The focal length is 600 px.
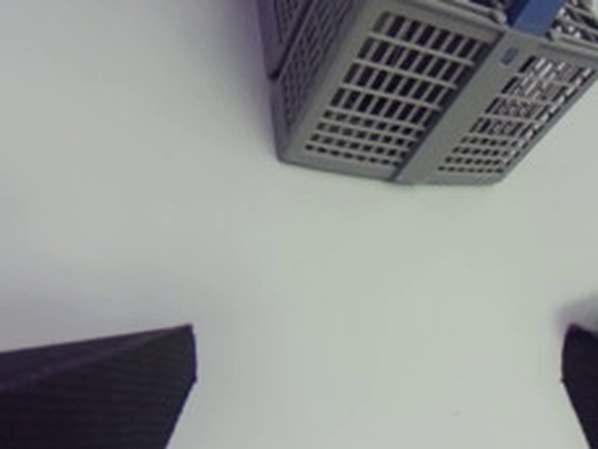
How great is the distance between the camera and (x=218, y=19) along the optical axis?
355 mm

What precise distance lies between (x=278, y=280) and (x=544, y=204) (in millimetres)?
196

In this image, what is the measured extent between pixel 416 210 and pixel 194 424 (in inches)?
6.66

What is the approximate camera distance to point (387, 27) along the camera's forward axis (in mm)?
231

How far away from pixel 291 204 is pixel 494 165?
12.3 cm

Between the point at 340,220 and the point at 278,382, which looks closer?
the point at 278,382

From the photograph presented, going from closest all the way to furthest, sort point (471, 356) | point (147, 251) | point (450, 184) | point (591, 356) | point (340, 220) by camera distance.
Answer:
point (591, 356) < point (147, 251) < point (471, 356) < point (340, 220) < point (450, 184)

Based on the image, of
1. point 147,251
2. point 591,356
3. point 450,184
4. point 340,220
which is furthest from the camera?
point 450,184

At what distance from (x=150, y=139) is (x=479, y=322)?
189 mm

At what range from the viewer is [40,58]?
0.289 metres

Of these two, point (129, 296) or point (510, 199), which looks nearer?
point (129, 296)

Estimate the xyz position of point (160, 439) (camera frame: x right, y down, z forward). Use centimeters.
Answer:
(-2.3, 3.5, 9.1)

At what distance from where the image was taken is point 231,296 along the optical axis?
0.255m

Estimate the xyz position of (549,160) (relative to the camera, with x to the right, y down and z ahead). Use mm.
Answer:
(176, -45, 392)

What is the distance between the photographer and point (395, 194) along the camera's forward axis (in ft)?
1.055

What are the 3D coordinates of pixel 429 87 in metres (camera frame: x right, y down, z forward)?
(0.059, -0.062, 0.260)

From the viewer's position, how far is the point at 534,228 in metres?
0.345

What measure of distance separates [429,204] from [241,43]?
0.149 m

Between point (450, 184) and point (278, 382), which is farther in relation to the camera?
point (450, 184)

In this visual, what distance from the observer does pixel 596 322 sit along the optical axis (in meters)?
0.318

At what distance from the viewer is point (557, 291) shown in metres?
0.322

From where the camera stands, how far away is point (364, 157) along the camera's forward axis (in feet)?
0.993

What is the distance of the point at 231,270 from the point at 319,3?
130 millimetres
